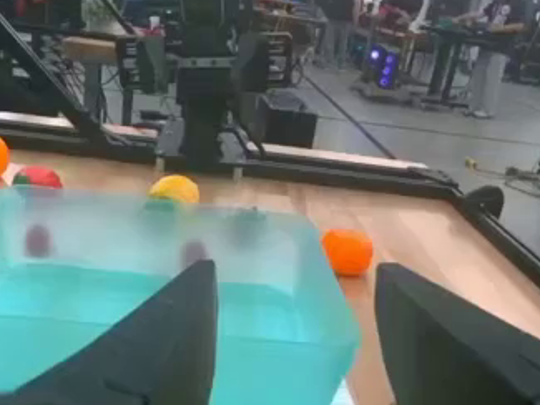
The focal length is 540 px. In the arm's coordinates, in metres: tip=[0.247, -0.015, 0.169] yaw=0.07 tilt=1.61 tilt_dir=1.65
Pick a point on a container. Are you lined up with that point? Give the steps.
Container: pixel (15, 294)
Where the gripper would land if lowered straight down: below the image
Error right in the image ~ -0.160 m
Error up in the image ~ 0.268 m
Image right, in the arm's axes = (cos(yaw), sin(yaw)) = (cos(0.07), sin(0.07)) = (0.998, 0.070)
Image up, in the arm's axes = (-sin(yaw), cos(yaw)) = (-0.070, 0.998)
Move = error right * image right + error up * image up = -0.160 * (0.998, 0.070) + 0.268 * (-0.070, 0.998) = (-0.178, 0.256) m
Target = tip + move = (0.247, -0.015) + (-0.178, 0.256) = (0.069, 0.241) m
Distance to move = sqrt((-0.178)**2 + 0.256**2) = 0.312 m
Lined up (within 0.02 m)? 0.312 >= 0.02, so no
